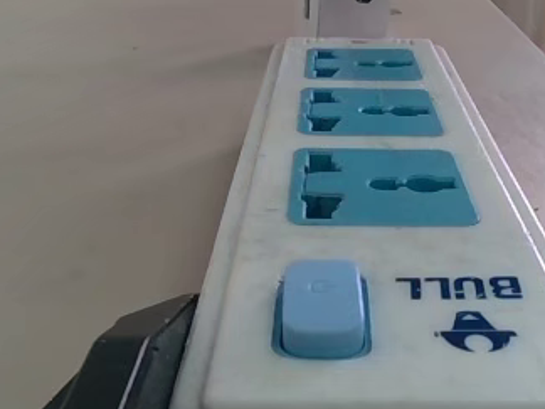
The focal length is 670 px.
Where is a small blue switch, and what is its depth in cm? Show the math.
Location: (323, 324)
Edges: (280, 308), (367, 308)
Span in the image = 367 - 280 = 87 px
Physical span ~ 1.2 cm
Depth = focal length * physical span / span in the image = 670 * 1.2 / 87 = 9.2 cm
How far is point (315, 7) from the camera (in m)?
0.323
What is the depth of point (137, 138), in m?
0.235
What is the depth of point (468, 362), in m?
0.085
